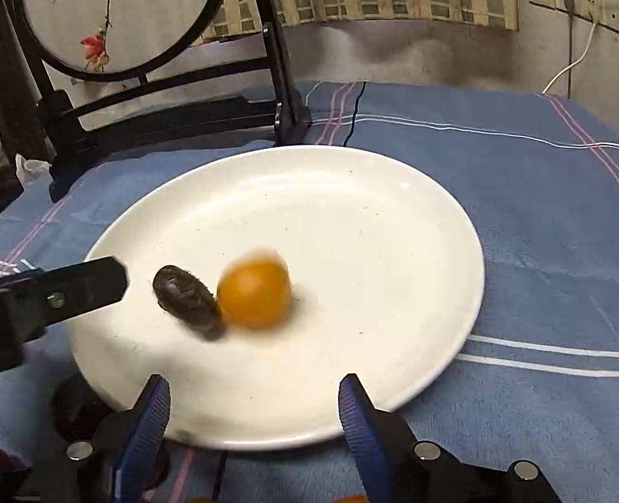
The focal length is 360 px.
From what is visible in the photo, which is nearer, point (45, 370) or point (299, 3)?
point (45, 370)

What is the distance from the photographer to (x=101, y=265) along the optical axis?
0.119 m

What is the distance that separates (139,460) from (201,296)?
4.37 inches

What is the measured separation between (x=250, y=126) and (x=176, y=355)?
290 mm

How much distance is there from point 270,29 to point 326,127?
144 mm

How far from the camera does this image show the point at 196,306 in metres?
0.174

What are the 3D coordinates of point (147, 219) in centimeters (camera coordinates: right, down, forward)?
(-13.0, -2.8, 26.7)

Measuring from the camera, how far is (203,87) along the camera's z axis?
3.422 ft

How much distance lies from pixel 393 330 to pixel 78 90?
153.7 centimetres

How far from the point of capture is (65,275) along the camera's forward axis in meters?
0.103

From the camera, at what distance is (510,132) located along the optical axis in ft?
1.230

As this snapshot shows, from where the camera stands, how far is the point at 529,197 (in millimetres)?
273

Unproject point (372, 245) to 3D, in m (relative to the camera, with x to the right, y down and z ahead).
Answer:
(0.043, -0.005, 0.240)

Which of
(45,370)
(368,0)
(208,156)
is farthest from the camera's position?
(368,0)

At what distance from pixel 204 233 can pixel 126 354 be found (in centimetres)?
11.8

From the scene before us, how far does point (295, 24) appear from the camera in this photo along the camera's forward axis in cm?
78.9

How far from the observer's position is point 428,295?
0.193 meters

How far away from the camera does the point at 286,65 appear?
343 mm

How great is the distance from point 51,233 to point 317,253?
31.1 centimetres

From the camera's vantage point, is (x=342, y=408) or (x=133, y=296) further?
(x=133, y=296)

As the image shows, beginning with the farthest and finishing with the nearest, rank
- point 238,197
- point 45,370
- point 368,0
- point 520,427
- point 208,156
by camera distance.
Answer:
1. point 368,0
2. point 208,156
3. point 238,197
4. point 45,370
5. point 520,427

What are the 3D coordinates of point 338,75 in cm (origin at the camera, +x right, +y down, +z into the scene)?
(10.2, -52.7, 97.9)

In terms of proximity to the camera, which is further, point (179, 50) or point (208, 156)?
point (208, 156)
